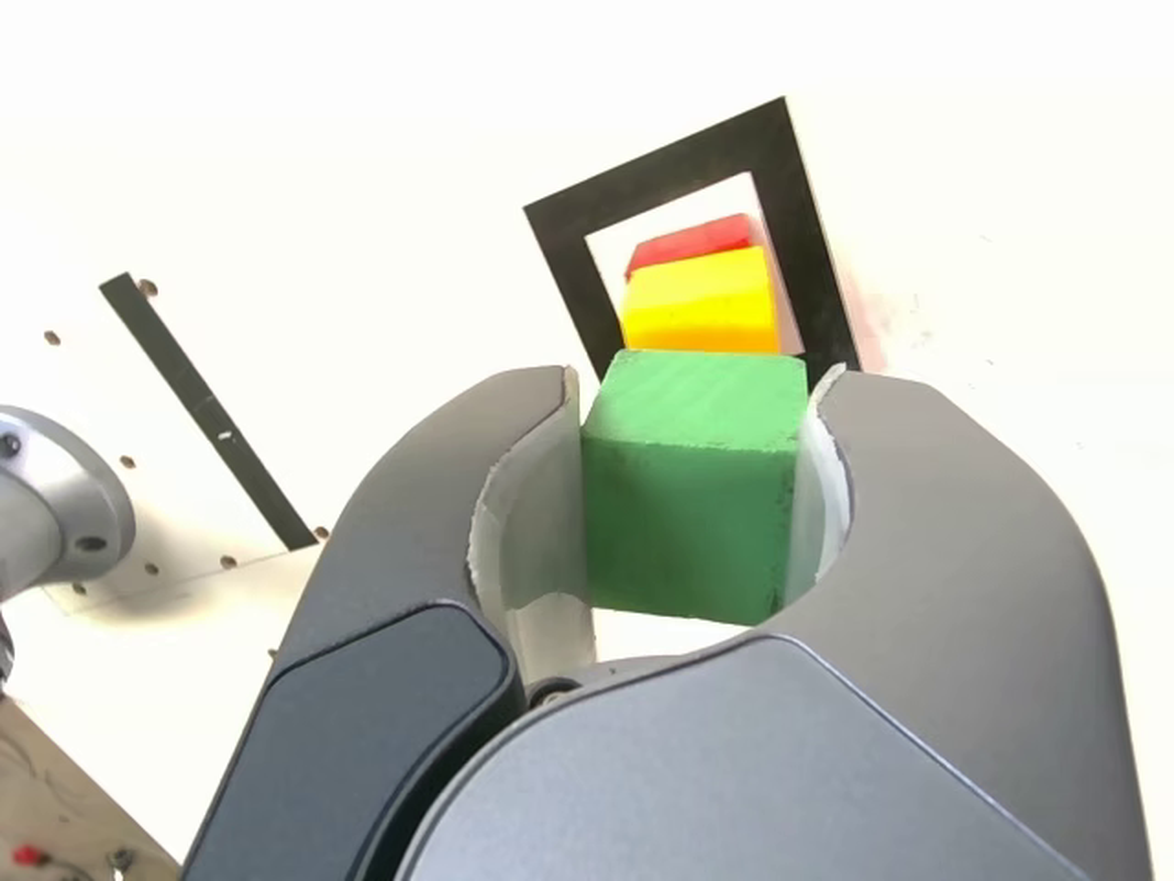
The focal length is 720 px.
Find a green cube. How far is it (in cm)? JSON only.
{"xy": [694, 487], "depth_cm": 11.5}
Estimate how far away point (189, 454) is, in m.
0.34
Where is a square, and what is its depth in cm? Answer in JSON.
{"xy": [562, 239], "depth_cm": 26.5}
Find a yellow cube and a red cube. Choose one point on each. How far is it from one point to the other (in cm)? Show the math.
Yellow cube: pixel (707, 300), depth ≈ 18.5 cm
Red cube: pixel (694, 239), depth ≈ 24.9 cm
Gap in the image plane ≈ 3.4 cm
Depth gap = 24.9 - 18.5 = 6.4 cm
Straight-line distance = √(gap in the image plane² + depth gap²) = √(3.4² + 6.4²) = 7.2 cm
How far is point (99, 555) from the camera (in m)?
0.37
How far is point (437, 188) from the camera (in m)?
0.26
